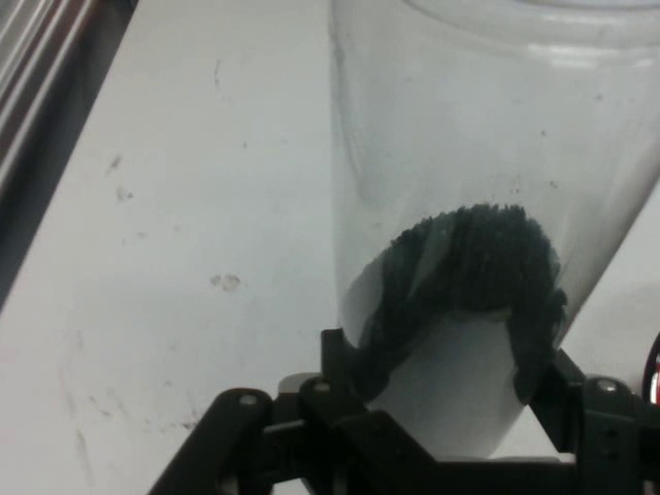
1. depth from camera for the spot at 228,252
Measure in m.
0.431
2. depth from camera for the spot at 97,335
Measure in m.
0.407
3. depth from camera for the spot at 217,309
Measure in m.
0.405
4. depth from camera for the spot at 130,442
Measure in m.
0.361
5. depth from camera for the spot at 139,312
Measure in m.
0.412
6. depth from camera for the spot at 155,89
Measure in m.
0.544
